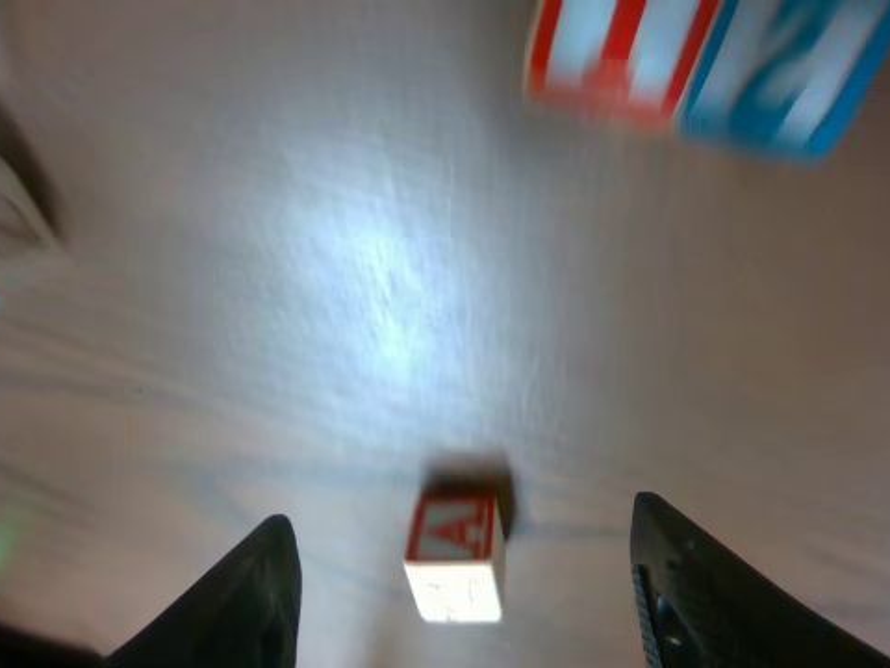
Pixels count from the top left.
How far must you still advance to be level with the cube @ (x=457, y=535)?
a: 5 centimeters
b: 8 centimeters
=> b: 8 centimeters
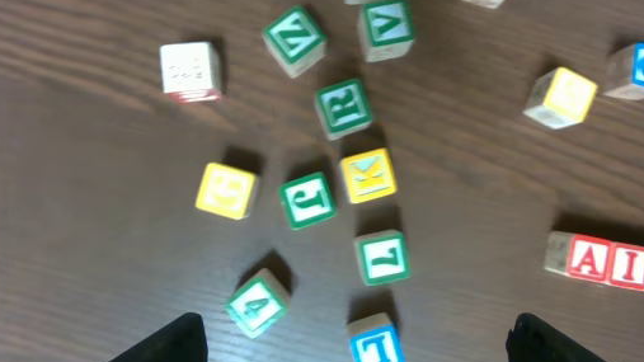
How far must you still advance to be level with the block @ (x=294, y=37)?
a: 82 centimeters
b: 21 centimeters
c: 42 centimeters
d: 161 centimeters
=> b: 21 centimeters
